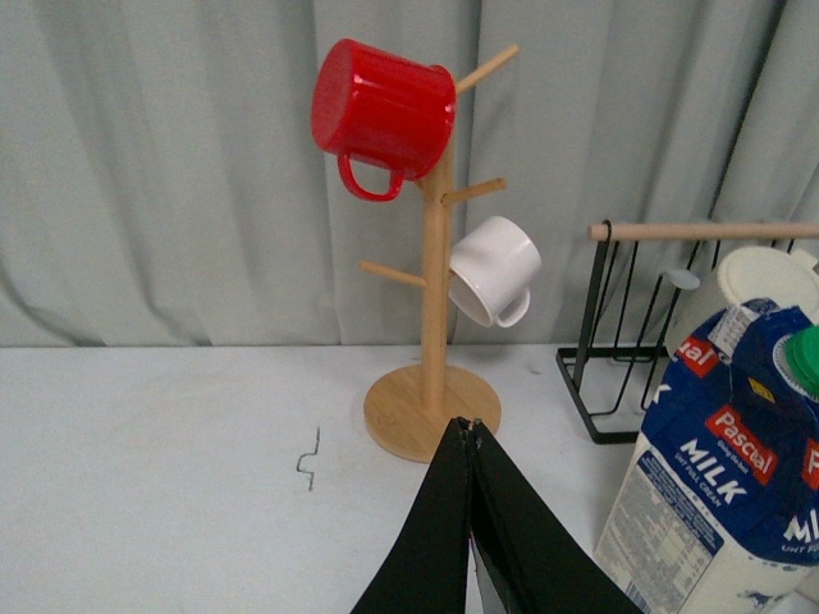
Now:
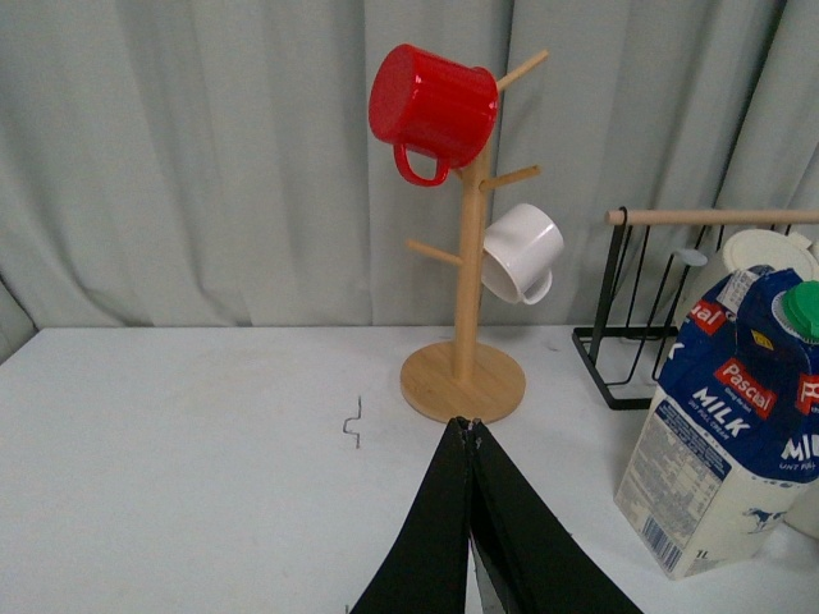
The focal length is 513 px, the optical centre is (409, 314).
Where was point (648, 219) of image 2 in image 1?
[634, 234]
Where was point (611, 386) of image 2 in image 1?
[595, 417]
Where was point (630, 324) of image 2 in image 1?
[618, 343]
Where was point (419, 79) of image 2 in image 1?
[360, 81]
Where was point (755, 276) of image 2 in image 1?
[754, 315]
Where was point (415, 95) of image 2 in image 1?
[356, 98]
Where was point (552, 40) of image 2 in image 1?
[525, 34]
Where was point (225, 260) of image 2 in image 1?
[176, 276]
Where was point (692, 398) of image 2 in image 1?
[680, 451]
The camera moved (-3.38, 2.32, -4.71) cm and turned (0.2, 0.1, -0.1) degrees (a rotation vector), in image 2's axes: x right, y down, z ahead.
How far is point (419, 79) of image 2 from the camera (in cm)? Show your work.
In image 1: (360, 81)
Lens distortion: small
Corrected for the turn = (360, 81) rotated by (-0.2, -0.1, 0.1) degrees = (360, 83)
Disparity in x = 360 - 419 = -59 px
Pixels from centre = 360 - 409 = -49 px
Depth = (focal length * move right - pixels from centre * move ahead) / disparity = (513 * (-3.38) - (-49) * (-4.71)) / (-59) = (-1733.94 - 230.79) / (-59) = -1964.73 / (-59) = 33.3 cm
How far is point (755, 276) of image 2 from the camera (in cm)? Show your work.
In image 1: (754, 315)
Lens distortion: small
Corrected for the turn = (754, 315) rotated by (-0.2, -0.1, 0.1) degrees = (753, 317)
Disparity in y = 317 - 276 = 41 px
Pixels from centre = 317 - 314 = 3 px
Depth = (focal length * move down - pixels from centre * move ahead) / disparity = (513 * 2.32 - 3 * (-4.71)) / 41 = (1190.16 - (-14.13)) / 41 = 1204.29 / 41 = 29.4 cm
